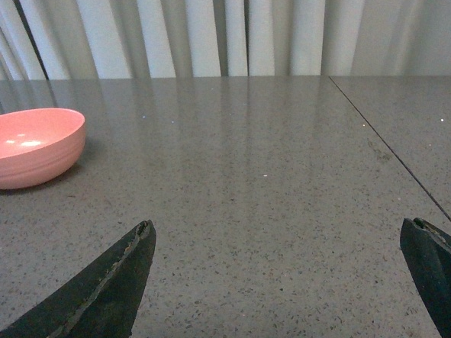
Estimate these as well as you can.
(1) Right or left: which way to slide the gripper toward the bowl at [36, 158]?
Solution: left
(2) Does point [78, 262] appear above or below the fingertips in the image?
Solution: below
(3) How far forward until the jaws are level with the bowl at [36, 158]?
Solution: 17.8cm
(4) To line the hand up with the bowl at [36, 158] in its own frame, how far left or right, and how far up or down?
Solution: 21.2cm to the left and 7.7cm down
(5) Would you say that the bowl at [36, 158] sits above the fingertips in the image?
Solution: yes
